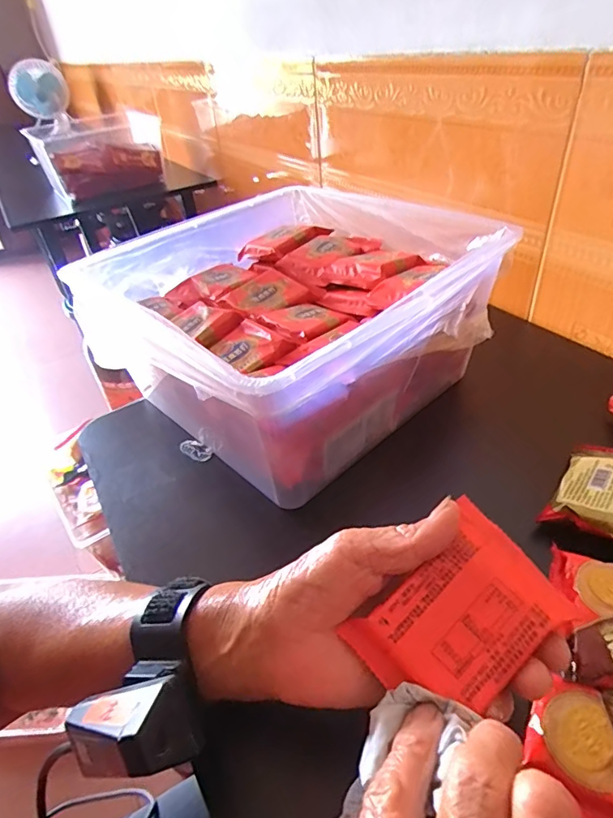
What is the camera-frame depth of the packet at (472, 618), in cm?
22.3
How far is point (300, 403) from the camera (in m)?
0.397
